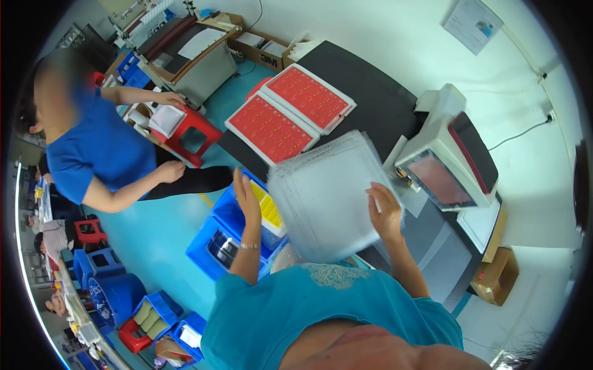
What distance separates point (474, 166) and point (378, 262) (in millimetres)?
443

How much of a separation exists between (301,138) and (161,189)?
682 mm

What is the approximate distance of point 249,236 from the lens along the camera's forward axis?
468 mm

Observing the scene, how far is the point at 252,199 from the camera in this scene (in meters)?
0.479

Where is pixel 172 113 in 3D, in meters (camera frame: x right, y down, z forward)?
(-0.772, -0.463, 0.932)

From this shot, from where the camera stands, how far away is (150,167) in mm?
612

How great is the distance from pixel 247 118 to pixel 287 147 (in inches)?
7.37

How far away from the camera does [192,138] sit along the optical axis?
1529mm

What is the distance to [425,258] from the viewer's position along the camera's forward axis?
1.944 feet

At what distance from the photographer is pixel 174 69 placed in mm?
775

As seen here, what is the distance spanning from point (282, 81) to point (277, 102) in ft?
0.338

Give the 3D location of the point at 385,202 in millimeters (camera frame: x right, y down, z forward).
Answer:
(200, 33, 404)

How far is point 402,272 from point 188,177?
3.685ft

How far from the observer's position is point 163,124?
36.47 inches

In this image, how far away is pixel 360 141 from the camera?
53.7cm

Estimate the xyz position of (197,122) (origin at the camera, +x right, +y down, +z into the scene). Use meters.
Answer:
(-0.669, -0.438, 1.100)

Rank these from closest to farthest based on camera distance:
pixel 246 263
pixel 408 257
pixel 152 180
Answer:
pixel 408 257, pixel 246 263, pixel 152 180

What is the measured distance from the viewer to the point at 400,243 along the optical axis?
0.385 meters

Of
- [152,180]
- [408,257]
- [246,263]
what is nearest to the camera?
[408,257]

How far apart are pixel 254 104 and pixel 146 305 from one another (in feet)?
5.650

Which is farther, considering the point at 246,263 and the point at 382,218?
the point at 246,263

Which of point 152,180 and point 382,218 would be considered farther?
point 152,180
